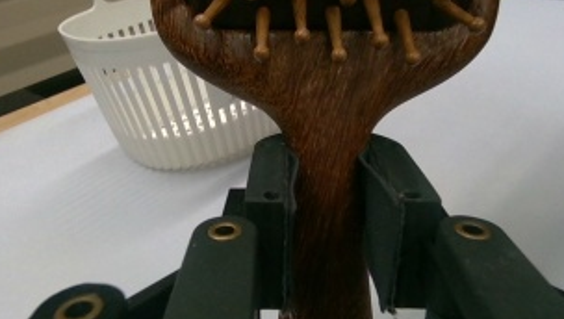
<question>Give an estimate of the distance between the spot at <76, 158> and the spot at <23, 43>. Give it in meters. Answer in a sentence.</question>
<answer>The actual distance between the spot at <76, 158> and the spot at <23, 43> is close to 1.163 meters.</answer>
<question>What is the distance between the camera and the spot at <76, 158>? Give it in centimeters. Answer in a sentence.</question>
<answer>The spot at <76, 158> appears at a camera distance of 32.2 centimeters.</answer>
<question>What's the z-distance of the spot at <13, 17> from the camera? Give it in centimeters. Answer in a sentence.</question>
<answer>The distance from the camera to the spot at <13, 17> is 117.9 centimeters.</answer>
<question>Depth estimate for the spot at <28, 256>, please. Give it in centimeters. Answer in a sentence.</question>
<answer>The spot at <28, 256> sits 24.1 centimeters from the camera.</answer>
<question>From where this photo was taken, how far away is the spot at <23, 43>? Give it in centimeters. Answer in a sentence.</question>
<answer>The range from the camera to the spot at <23, 43> is 122.8 centimeters.</answer>
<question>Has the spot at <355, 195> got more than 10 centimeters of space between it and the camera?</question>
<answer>no</answer>
